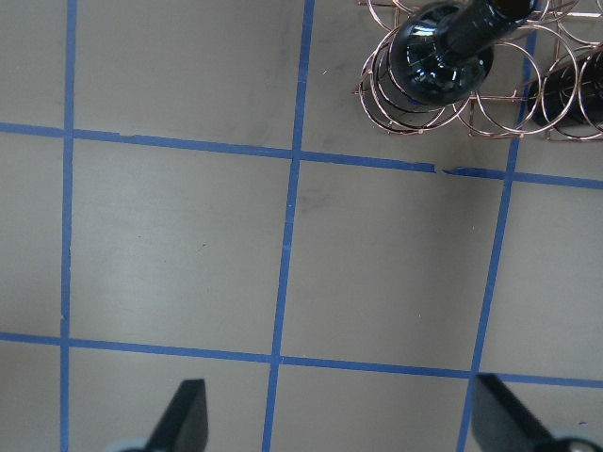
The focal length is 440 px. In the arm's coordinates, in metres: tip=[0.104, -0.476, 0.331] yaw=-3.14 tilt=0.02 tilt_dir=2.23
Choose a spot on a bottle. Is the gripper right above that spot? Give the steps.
Bottle: pixel (562, 79)
Spot straight below the gripper: (311, 245)
Gap right in the picture ≈ 0.223 m
Gap up in the picture ≈ 0.161 m
Picture right, in the arm's axes = (cos(yaw), sin(yaw)) = (cos(-3.14), sin(-3.14)) = (-1.000, -0.002)
Picture up, in the arm's axes = (-sin(yaw), cos(yaw)) = (0.002, -1.000)
Move = gap right × picture right + gap up × picture up = 0.223 × (-1.000, -0.002) + 0.161 × (0.002, -1.000) = (-0.223, -0.161) m
Target = tip + move = (0.104, -0.476) + (-0.223, -0.161) = (-0.119, -0.637) m
Distance to move = √((-0.223)² + (-0.161)²) = 0.275 m
Lined up (within 0.02 m)? 0.275 ≥ 0.02, so no
